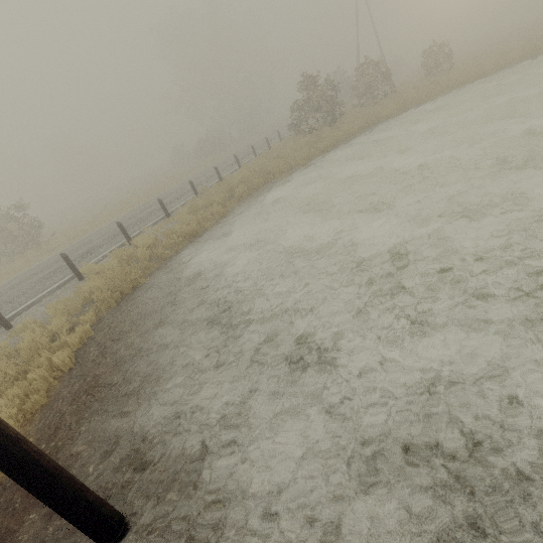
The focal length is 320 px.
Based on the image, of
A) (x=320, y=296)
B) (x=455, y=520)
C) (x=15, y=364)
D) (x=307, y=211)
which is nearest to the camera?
(x=455, y=520)

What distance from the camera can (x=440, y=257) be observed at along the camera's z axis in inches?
211

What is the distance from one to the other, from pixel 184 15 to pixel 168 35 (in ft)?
19.7

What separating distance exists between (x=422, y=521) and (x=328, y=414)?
127 centimetres

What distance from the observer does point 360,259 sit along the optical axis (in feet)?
20.5

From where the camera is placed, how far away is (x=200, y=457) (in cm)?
358

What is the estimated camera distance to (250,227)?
1060 cm

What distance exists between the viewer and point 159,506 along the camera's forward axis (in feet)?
10.7

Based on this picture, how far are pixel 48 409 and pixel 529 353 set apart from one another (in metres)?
6.96

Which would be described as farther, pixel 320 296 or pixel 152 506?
pixel 320 296

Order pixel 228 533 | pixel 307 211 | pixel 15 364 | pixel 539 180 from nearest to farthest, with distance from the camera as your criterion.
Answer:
1. pixel 228 533
2. pixel 539 180
3. pixel 15 364
4. pixel 307 211

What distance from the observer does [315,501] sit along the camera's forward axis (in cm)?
278

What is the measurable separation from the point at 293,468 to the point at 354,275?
3530 mm

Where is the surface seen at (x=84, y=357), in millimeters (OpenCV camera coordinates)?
(-3834, 1770, 6683)

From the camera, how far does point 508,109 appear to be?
39.3 feet

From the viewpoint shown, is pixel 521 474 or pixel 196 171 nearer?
pixel 521 474

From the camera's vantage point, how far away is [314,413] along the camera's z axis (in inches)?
140

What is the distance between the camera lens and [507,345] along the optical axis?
3.46m

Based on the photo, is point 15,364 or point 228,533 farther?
point 15,364

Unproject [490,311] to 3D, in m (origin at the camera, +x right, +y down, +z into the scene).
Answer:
(2.76, 0.51, 3.96)

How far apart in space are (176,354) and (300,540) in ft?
11.9

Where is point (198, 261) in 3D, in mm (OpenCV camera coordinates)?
(-2088, -274, 9426)
